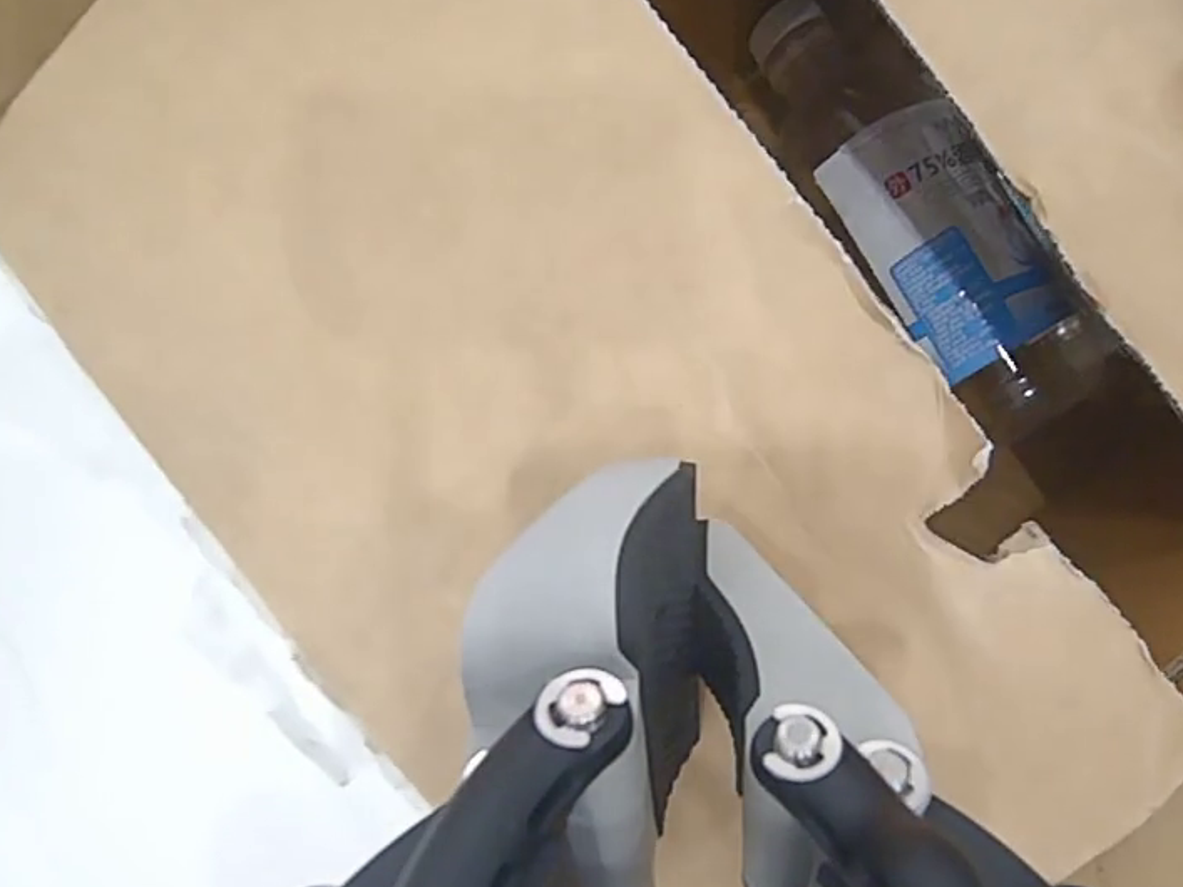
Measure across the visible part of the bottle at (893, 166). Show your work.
Actual span ~ 18.1 cm
Edges: (777, 5), (1067, 407)
Span in pixels = sqrt((1067 - 777)**2 + (407 - 5)**2) = 496 px
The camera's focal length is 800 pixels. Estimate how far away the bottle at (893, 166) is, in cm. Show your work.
Distance = focal length * actual span / span in pixels = 800 * 18.1 / 496 = 29.2 cm
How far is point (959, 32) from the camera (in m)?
0.182
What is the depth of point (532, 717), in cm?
9.1
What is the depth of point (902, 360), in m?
0.147
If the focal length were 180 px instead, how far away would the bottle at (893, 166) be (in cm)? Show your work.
Distance = focal length * actual span / span in pixels = 180 * 18.1 / 496 = 6.6 cm
